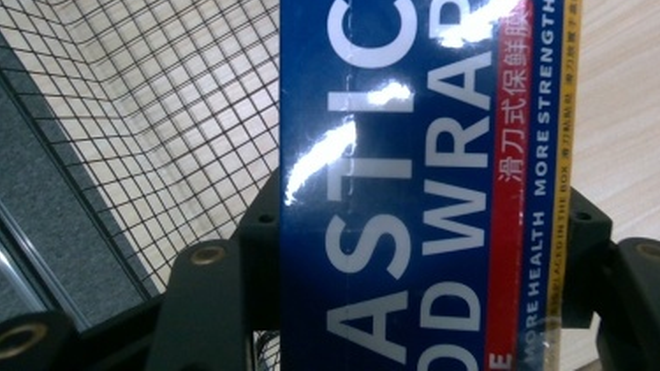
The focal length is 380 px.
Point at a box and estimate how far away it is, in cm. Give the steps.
Position in the image: (430, 32)
Edges: (282, 160), (569, 160)
Apparent size = 569 - 282 = 287 px
True size ~ 5.0 cm
Distance = focal length * true size / apparent size = 380 * 5.0 / 287 = 6.6 cm
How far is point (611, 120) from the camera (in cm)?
26.2
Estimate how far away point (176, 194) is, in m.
0.25
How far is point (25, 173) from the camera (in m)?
0.88
